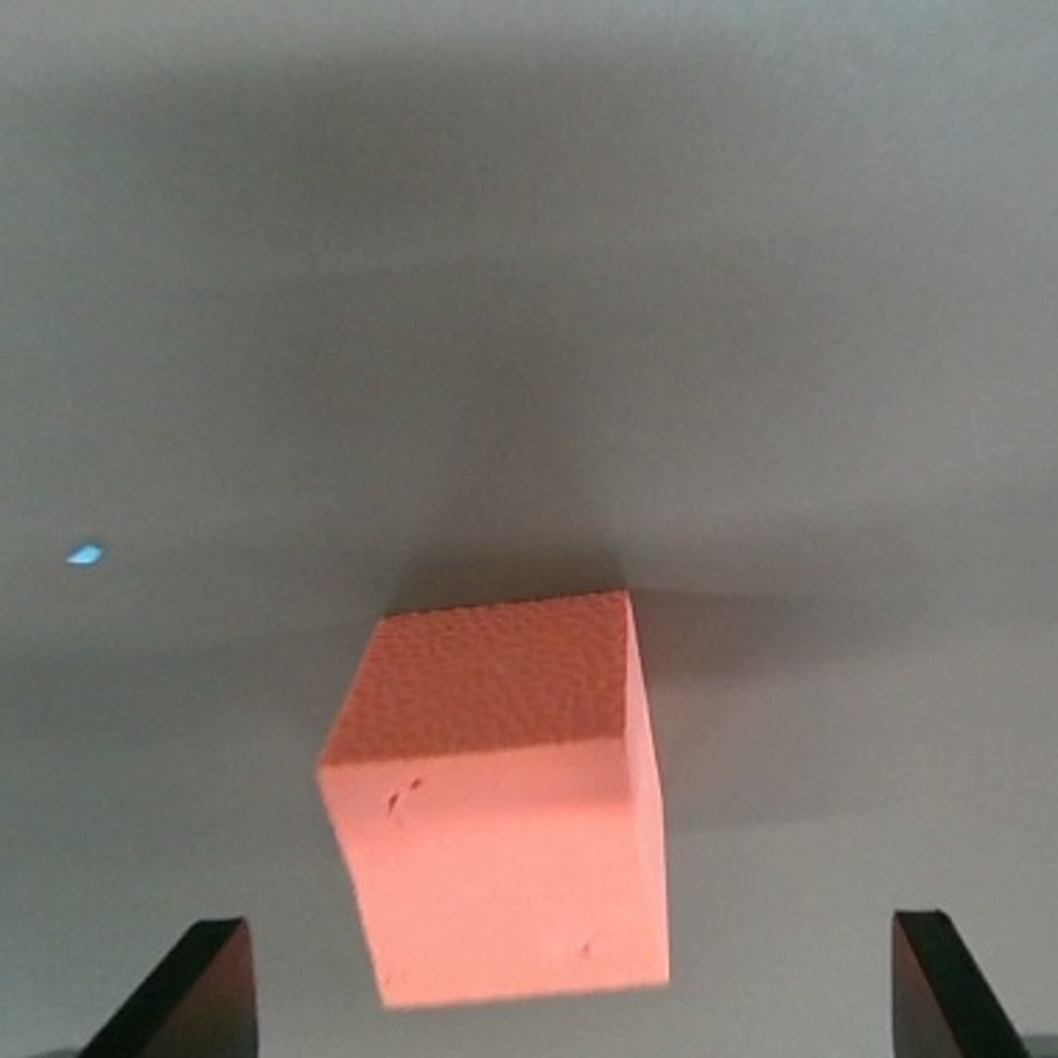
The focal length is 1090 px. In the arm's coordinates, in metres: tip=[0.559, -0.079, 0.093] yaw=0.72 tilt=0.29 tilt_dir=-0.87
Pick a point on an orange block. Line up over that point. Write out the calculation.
Orange block: at (491, 793)
Where the gripper would land: (587, 759)
Offset right in the image ≈ -0.019 m
Offset up in the image ≈ -0.008 m
Image right, in the arm's axes = (cos(yaw), sin(yaw)) = (cos(0.72), sin(0.72)) = (0.752, 0.659)
Image up, in the arm's axes = (-sin(yaw), cos(yaw)) = (-0.659, 0.752)
Move = offset right × image right + offset up × image up = -0.019 × (0.752, 0.659) + (-0.008) × (-0.659, 0.752) = (-0.009, -0.019) m
Target = tip + move = (0.559, -0.079) + (-0.009, -0.019) = (0.550, -0.098) m
Length of the move = √((-0.009)² + (-0.019)²) = 0.021 m
Lined up to begin with (within 0.02 m)? 0.021 ≥ 0.02, so no
